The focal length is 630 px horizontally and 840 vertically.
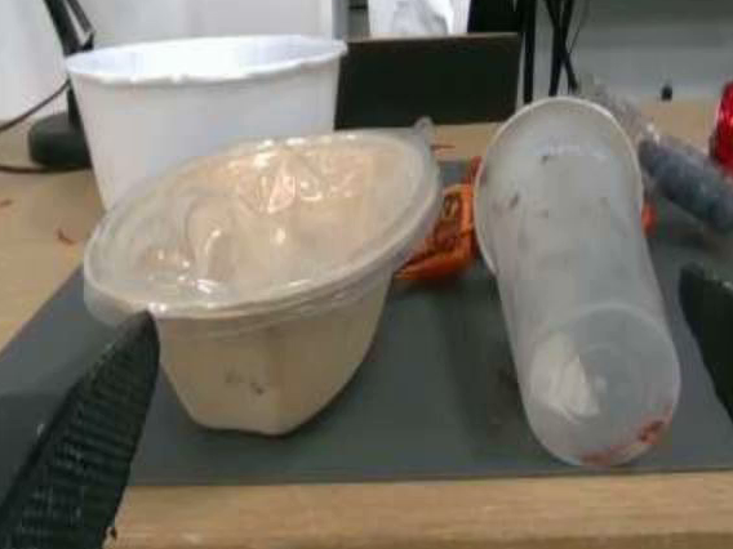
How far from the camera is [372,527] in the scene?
218 millimetres

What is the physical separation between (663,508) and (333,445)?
12.3cm

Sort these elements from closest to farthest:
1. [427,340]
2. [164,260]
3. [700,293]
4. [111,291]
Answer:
[700,293] → [111,291] → [164,260] → [427,340]

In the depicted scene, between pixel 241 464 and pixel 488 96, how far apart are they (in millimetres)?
568

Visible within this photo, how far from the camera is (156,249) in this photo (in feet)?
0.849

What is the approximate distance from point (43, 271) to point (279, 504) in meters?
0.275

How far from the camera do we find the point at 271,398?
244 mm

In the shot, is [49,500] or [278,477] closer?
[49,500]

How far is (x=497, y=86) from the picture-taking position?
73.5cm

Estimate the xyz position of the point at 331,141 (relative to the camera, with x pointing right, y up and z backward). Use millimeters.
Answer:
(-22, 61, -380)

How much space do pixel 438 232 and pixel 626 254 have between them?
0.171 metres

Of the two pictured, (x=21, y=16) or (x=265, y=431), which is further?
(x=21, y=16)

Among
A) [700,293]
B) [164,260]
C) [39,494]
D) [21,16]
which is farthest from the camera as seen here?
[21,16]

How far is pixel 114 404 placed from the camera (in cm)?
9.9

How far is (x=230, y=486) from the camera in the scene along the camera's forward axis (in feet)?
0.781

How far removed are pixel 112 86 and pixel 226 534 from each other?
0.279 metres

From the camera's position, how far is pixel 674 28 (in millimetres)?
2688

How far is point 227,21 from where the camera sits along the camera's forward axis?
0.773 m

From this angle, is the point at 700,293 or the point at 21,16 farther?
the point at 21,16

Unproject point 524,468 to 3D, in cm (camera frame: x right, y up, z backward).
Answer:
(6.0, -5.5, -24.1)

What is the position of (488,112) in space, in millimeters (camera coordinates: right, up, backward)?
(144, 144, -743)

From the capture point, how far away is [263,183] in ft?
1.181

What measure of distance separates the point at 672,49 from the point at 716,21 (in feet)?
0.640
